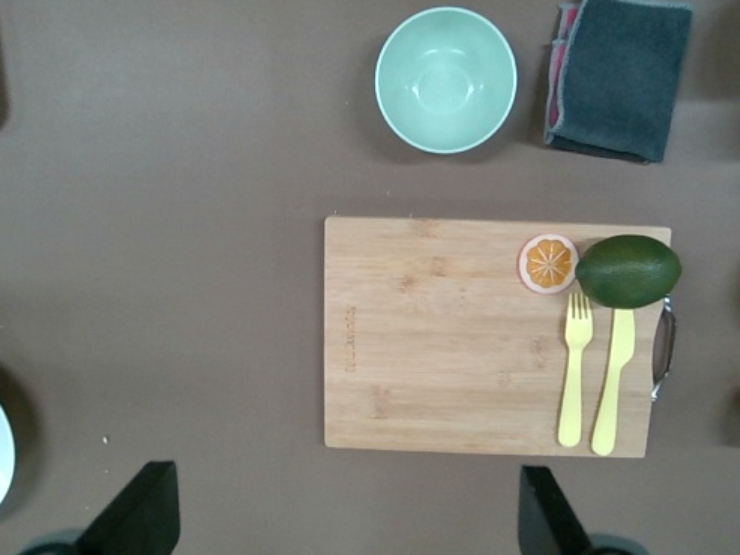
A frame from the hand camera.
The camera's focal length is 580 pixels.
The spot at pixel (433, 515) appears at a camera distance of 62cm.
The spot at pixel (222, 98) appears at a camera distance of 55cm.
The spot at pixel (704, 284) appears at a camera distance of 55cm.
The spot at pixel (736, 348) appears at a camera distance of 56cm.
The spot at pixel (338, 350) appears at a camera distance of 58cm.
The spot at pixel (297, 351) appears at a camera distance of 60cm.
